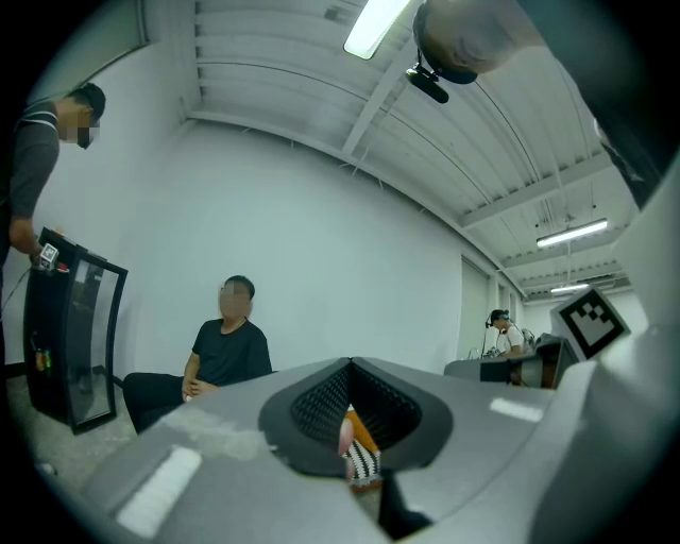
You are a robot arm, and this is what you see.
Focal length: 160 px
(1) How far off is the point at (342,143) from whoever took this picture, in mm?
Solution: 1466 mm
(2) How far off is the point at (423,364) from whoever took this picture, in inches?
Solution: 59.6 in
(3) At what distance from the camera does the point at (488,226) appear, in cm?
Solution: 203.0 cm
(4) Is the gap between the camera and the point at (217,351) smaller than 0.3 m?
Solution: Nope
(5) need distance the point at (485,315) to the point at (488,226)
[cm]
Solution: 171.2 cm
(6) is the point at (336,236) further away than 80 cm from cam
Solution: Yep
